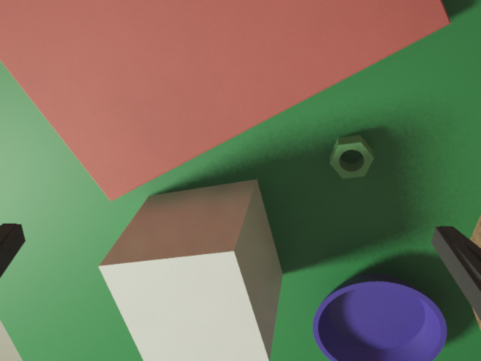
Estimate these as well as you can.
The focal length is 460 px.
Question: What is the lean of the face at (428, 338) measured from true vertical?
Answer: Roughly 26°

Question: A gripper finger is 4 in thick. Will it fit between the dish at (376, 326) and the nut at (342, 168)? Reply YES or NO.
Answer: NO

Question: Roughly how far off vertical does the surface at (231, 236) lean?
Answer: Roughly 0°

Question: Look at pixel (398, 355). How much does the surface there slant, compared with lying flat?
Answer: Roughly 63°

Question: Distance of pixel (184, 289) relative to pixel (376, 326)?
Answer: Roughly 5 in

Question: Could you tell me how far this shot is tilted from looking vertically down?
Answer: Roughly 30°

